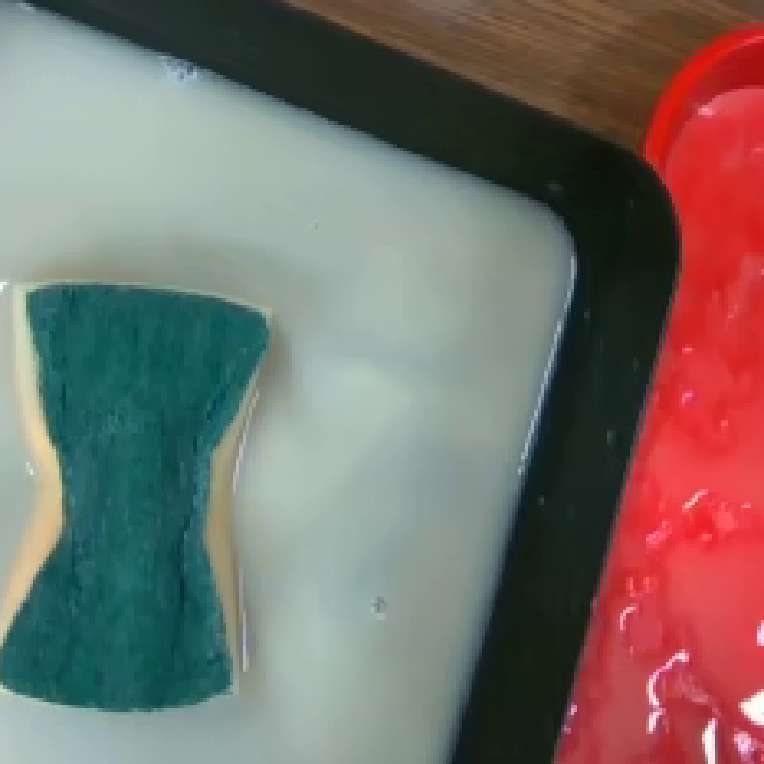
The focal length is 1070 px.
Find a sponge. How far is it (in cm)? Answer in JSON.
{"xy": [136, 359], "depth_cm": 22.0}
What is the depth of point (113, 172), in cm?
24.6
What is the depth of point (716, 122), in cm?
30.1
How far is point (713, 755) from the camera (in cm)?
29.8
